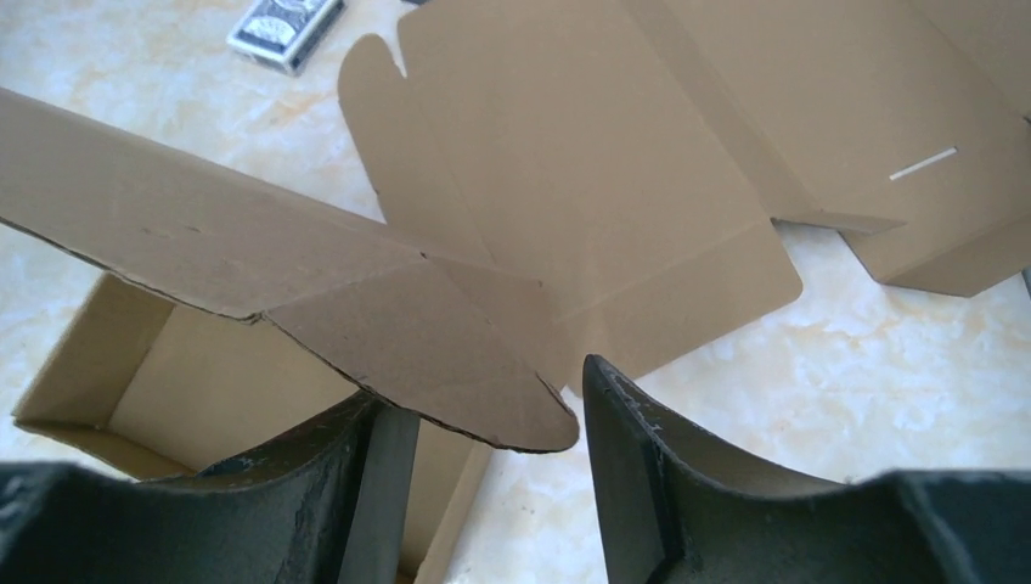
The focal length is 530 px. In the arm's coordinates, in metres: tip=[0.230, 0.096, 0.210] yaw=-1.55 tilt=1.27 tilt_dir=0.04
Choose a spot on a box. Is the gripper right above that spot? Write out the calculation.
Box: at (169, 386)
Spot straight below the gripper: (528, 451)
Gap right in the image: about -0.249 m
Gap up in the image: about 0.043 m
Image right, in the arm's axes = (cos(yaw), sin(yaw)) = (cos(-1.55), sin(-1.55)) = (0.021, -1.000)
Image up, in the arm's axes = (-sin(yaw), cos(yaw)) = (1.000, 0.021)
Move = gap right * image right + gap up * image up = -0.249 * (0.021, -1.000) + 0.043 * (1.000, 0.021) = (0.038, 0.250) m
Target = tip + move = (0.230, 0.096) + (0.038, 0.250) = (0.268, 0.346) m
Length of the move = sqrt(0.038^2 + 0.250^2) = 0.253 m
Lined up (within 0.02 m)? 0.253 >= 0.02, so no
